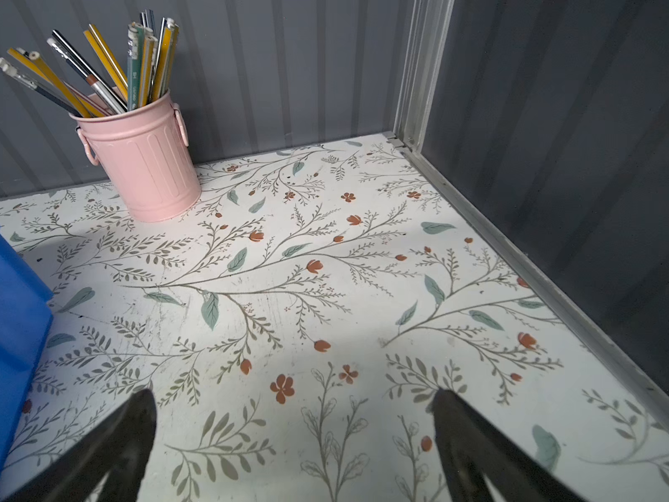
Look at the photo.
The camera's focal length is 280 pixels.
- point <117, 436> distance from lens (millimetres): 68
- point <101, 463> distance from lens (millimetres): 62
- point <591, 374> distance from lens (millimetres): 207
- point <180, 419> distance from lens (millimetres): 173
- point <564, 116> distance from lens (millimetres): 276
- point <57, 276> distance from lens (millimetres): 246
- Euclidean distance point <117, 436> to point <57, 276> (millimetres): 282
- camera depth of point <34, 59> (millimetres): 214
